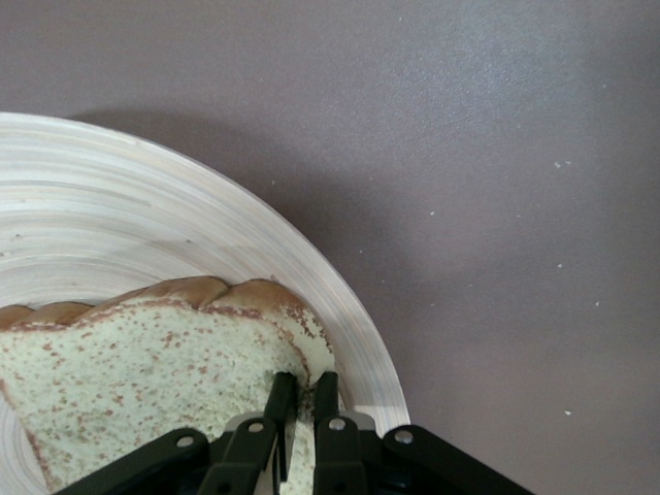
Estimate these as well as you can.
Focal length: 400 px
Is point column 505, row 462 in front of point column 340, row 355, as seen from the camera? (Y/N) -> N
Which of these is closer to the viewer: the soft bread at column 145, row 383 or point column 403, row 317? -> soft bread at column 145, row 383
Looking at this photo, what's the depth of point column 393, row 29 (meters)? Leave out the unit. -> 0.165
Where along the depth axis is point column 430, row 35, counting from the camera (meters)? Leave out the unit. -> 0.166
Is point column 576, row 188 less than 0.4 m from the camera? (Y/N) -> Y
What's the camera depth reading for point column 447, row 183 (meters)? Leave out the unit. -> 0.179
